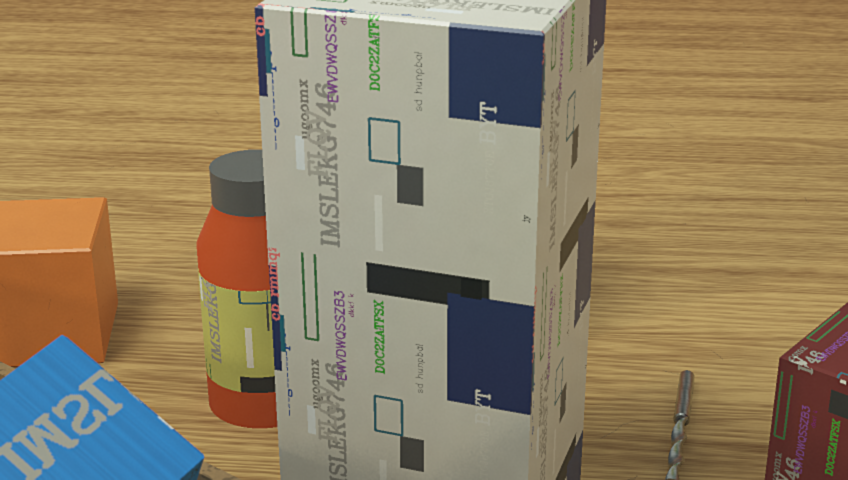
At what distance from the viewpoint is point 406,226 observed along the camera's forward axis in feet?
1.154

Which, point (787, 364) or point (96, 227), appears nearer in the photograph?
point (787, 364)

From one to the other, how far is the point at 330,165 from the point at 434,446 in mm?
83

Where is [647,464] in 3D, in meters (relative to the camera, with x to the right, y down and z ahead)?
(0.078, 0.078, 0.489)

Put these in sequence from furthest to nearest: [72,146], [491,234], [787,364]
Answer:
[72,146]
[787,364]
[491,234]

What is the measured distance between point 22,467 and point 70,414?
1.5 centimetres

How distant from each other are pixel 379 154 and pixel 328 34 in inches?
1.26

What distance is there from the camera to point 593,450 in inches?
19.57

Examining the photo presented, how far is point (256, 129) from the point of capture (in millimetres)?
788

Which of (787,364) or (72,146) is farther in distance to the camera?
(72,146)

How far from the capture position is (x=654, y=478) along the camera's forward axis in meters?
0.482

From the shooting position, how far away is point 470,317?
35.7cm

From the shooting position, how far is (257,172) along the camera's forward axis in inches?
19.03

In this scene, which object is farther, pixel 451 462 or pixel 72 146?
pixel 72 146

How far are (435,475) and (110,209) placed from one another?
35.4 centimetres

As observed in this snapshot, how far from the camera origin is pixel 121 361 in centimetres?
55.4

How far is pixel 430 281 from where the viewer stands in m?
0.356

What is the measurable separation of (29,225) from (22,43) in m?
0.419

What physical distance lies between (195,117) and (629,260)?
0.292 m

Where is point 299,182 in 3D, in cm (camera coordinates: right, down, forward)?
(-3.2, -1.5, 35.7)

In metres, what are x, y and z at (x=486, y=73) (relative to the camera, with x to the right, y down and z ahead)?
(0.015, -0.039, 0.328)

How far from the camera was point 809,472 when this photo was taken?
1.364 ft

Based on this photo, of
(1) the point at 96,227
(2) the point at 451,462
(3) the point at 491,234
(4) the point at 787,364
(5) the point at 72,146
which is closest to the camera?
(3) the point at 491,234
